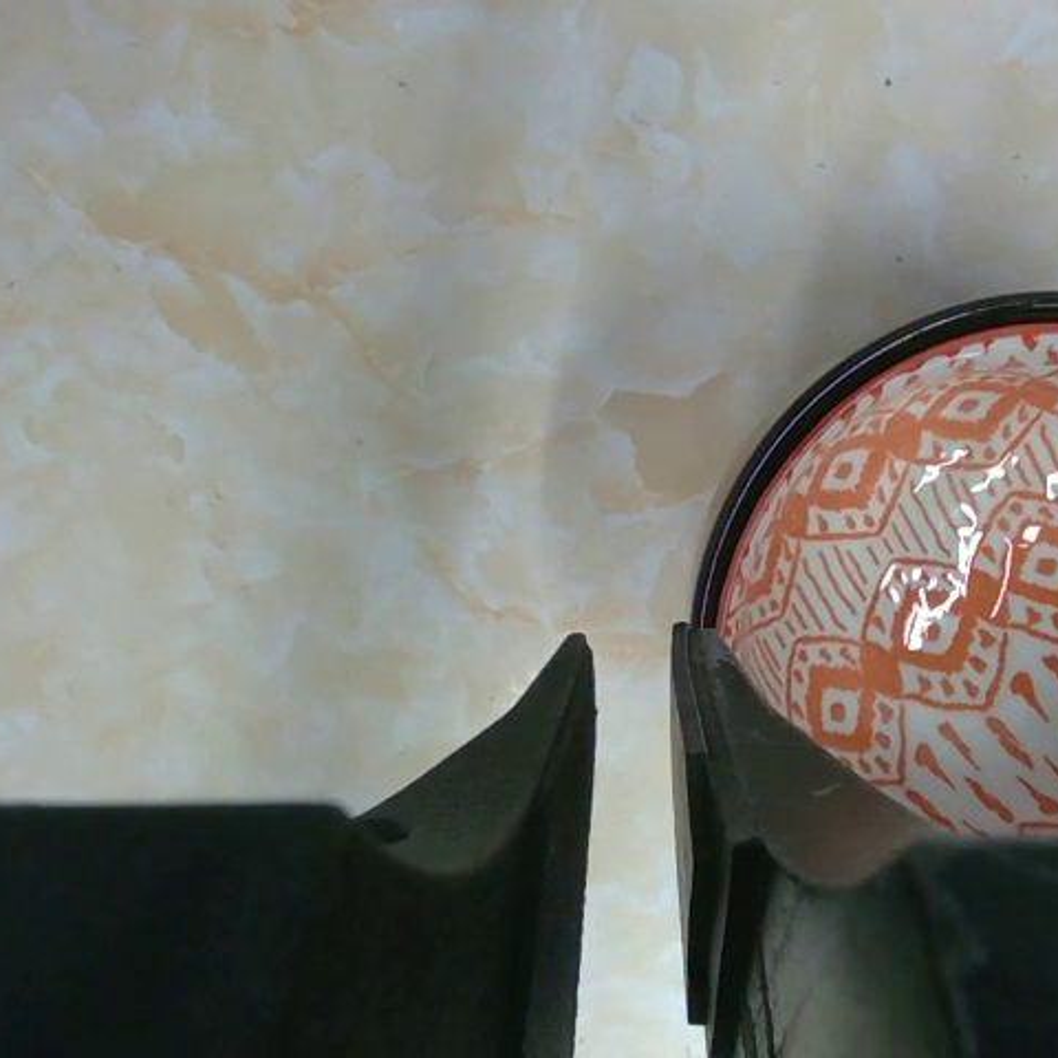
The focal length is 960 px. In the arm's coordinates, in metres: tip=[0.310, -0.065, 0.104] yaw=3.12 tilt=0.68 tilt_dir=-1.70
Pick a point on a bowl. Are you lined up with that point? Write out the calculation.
Bowl: pixel (1021, 594)
Going straight down, the gripper lands at: (610, 538)
Gap right in the image: about 0.083 m
Gap up in the image: about -0.003 m
Image right, in the arm's axes = (cos(yaw), sin(yaw)) = (cos(3.12), sin(3.12)) = (-1.000, 0.022)
Image up, in the arm's axes = (-sin(yaw), cos(yaw)) = (-0.022, -1.000)
Move = gap right * image right + gap up * image up = 0.083 * (-1.000, 0.022) + (-0.003) * (-0.022, -1.000) = (-0.083, 0.005) m
Target = tip + move = (0.310, -0.065) + (-0.083, 0.005) = (0.227, -0.060) m
Length of the move = sqrt((-0.083)^2 + 0.005^2) = 0.083 m
Lined up (within 0.02 m)? 0.083 >= 0.02, so no
